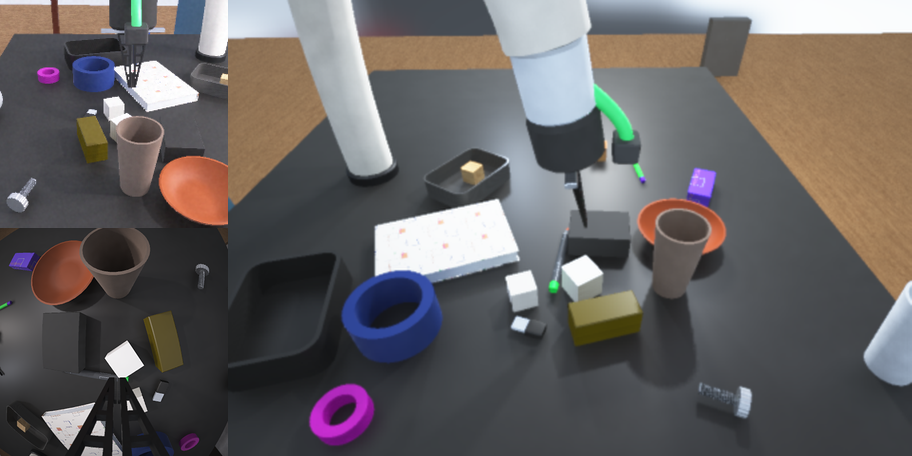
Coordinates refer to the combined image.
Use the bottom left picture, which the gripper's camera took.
Tell me whether the book is left or right of the end effector.
Left.
How far is the fingertip position from the plug?
13.8 cm.
How big is the sideways gap from the hand to the marker at (96, 375), and which way?
3.3 cm to the left.
Tell me the along-axis distance from the gripper's tips to the cup at (115, 257).
8.1 cm.
to reach the bolt at (202, 272) do the jaws go right?
Yes.
With depth held fixed, what translation aligns the gripper with the bowl?
10.8 cm to the left, 12.6 cm up.
In the image from the wrist camera, what shift lines the gripper up on the cup at (115, 257)?
0.3 cm to the left, 12.9 cm up.
would 7 cm of forward travel leave the gripper short of the marker at (96, 375)
Yes.
